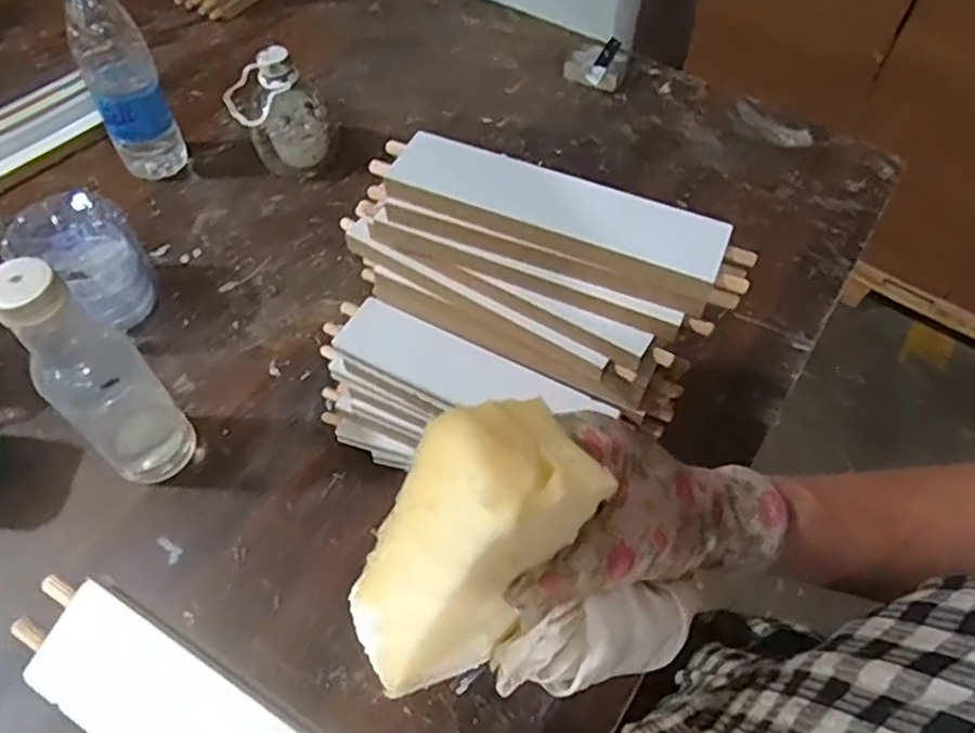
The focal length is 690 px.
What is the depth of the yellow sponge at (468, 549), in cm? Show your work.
Opposite edges: (553, 414), (371, 667)
True size ≈ 10.8 cm
Size in the image = √((553 − 371)² + (667 − 414)²) = 312 px
Distance from the camera = focal length × true size ÷ size in the image = 690 × 10.8 ÷ 312 = 23.9 cm
